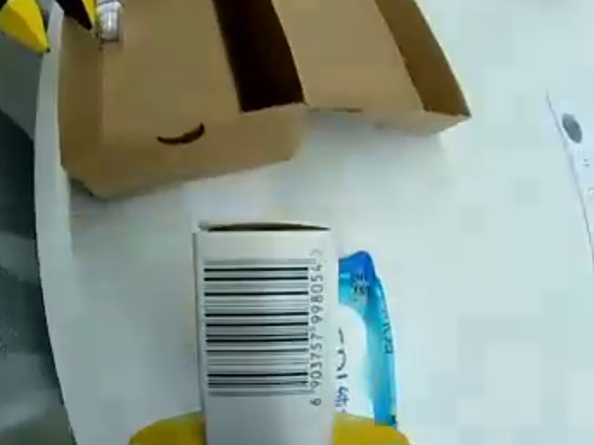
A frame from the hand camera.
[INFO] the spot at pixel (506, 387) camera range: 27.8 cm
[INFO] range the spot at pixel (496, 345) to the spot at pixel (88, 297): 35.5 cm
[INFO] estimated 3D distance, the spot at pixel (506, 387) to the spot at pixel (487, 49): 37.1 cm
[INFO] measured depth of the spot at pixel (487, 49): 35.9 cm
